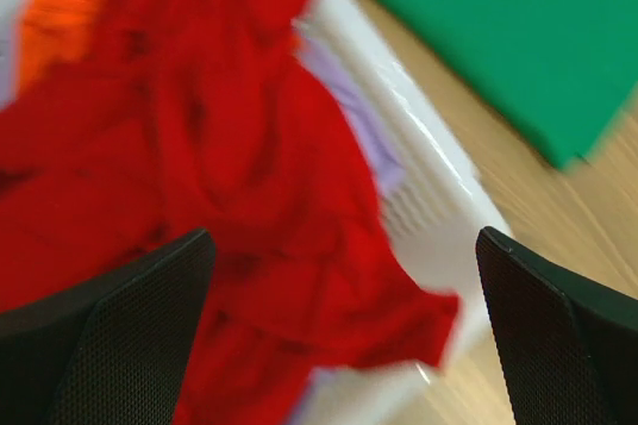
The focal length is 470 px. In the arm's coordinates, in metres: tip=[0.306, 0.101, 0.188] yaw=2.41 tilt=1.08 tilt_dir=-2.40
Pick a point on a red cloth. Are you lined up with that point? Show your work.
Red cloth: at (189, 122)
Spot straight below the gripper: (319, 245)
Offset right in the picture ≈ -0.058 m
Offset up in the picture ≈ 0.049 m
Picture right, in the arm's axes = (cos(yaw), sin(yaw)) = (cos(2.41), sin(2.41)) = (-0.744, 0.668)
Picture up, in the arm's axes = (-sin(yaw), cos(yaw)) = (-0.668, -0.744)
Move = offset right × picture right + offset up × picture up = -0.058 × (-0.744, 0.668) + 0.049 × (-0.668, -0.744) = (0.010, -0.075) m
New position = tip + move = (0.306, 0.101) + (0.010, -0.075) = (0.316, 0.026) m
Length of the move = √(0.010² + (-0.075)²) = 0.076 m
Lined up (within 0.02 m)? 0.076 ≥ 0.02, so no
